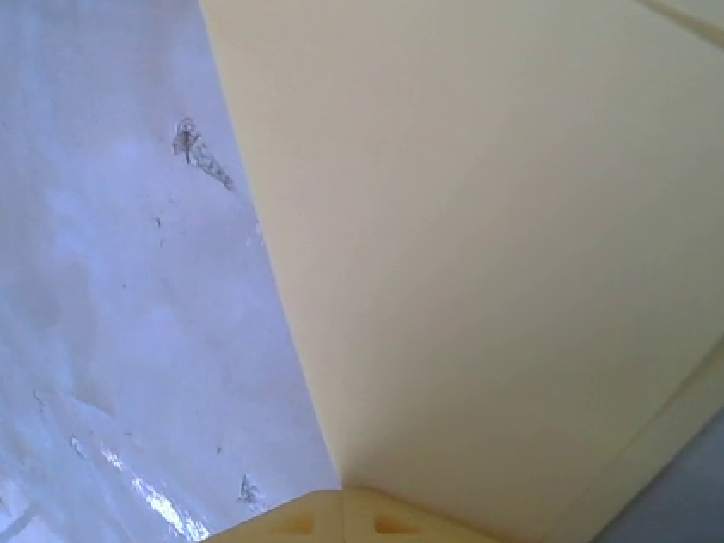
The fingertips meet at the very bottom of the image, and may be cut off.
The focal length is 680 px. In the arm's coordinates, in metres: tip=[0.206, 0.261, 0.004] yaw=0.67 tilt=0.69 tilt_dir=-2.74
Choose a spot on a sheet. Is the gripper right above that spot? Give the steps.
Sheet: pixel (518, 195)
Where the gripper would land: (353, 523)
Error right in the image: about 0.021 m
Error up in the image: about 0.048 m
Image right, in the arm's axes = (cos(yaw), sin(yaw)) = (cos(0.67), sin(0.67)) = (0.784, 0.621)
Image up, in the arm's axes = (-sin(yaw), cos(yaw)) = (-0.621, 0.784)
Move = error right * image right + error up * image up = 0.021 * (0.784, 0.621) + 0.048 * (-0.621, 0.784) = (-0.013, 0.051) m
Target = tip + move = (0.206, 0.261) + (-0.013, 0.051) = (0.193, 0.312) m
Length of the move = sqrt((-0.013)^2 + 0.051^2) = 0.053 m
Lined up (within 0.02 m)? 0.053 >= 0.02, so no
